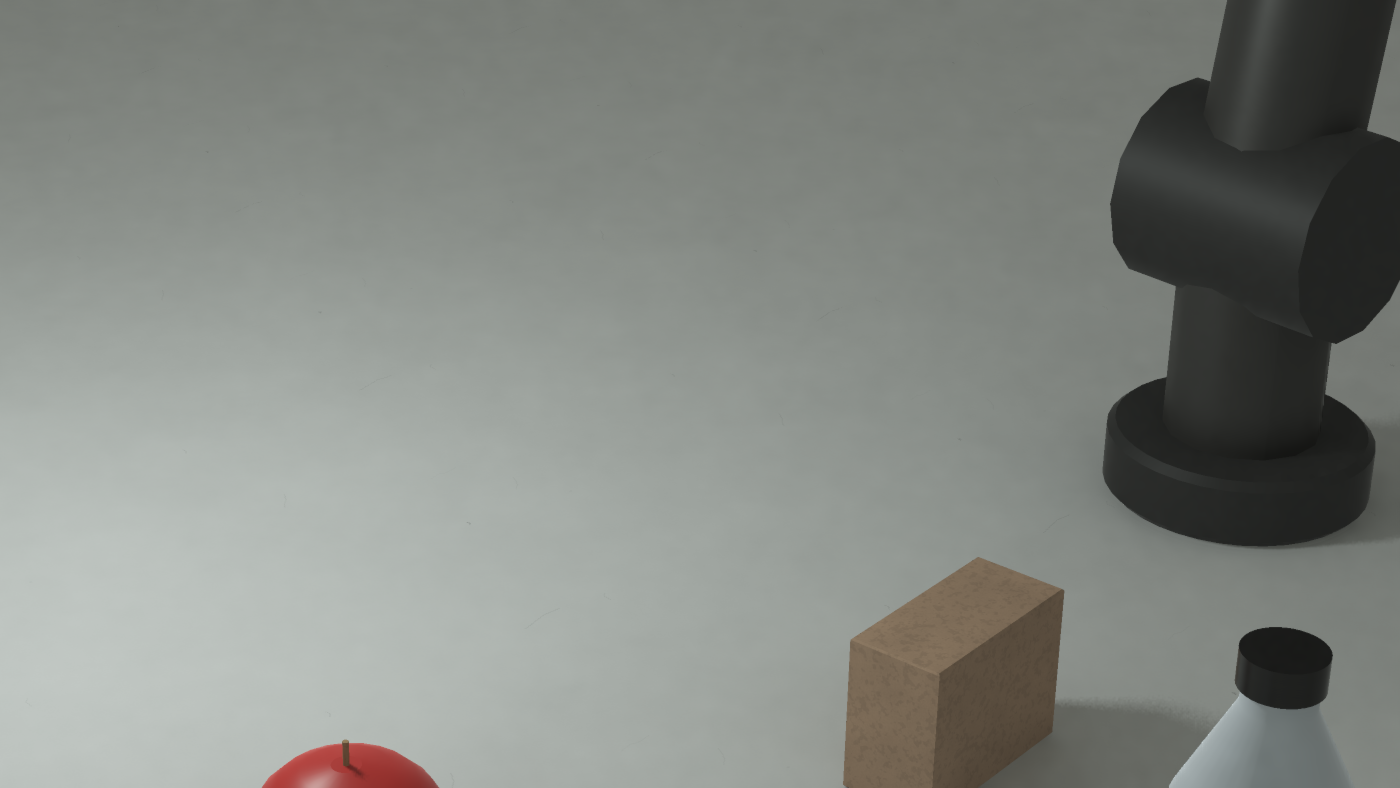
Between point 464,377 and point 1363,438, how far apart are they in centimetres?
47.6

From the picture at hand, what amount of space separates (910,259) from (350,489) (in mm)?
431

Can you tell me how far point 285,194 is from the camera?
179.7cm

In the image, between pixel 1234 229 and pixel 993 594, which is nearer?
pixel 993 594

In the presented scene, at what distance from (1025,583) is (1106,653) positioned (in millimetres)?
108

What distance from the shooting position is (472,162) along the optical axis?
185.3cm

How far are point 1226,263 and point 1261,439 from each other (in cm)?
9.9

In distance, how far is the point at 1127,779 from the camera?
1.220 metres

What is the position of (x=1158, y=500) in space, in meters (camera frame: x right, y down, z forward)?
(0.225, 0.052, 1.415)

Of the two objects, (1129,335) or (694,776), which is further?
(1129,335)

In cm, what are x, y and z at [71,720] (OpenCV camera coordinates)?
(-27.1, 14.1, 124.5)

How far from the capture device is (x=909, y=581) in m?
1.370

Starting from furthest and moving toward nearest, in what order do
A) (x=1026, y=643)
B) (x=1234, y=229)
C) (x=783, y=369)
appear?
(x=783, y=369), (x=1234, y=229), (x=1026, y=643)

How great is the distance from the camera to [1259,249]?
134.6 cm

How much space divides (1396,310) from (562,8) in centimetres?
73.0

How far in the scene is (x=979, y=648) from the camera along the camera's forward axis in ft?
3.857

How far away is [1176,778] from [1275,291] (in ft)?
1.439

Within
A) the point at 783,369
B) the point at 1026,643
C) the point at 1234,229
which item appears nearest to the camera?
the point at 1026,643

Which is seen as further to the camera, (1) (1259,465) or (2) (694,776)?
(1) (1259,465)

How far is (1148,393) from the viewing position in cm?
148.2

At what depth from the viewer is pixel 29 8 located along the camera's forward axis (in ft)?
6.941

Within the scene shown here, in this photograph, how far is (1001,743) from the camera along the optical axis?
1.216m

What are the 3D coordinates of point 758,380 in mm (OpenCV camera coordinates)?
(32, -7, 1568)
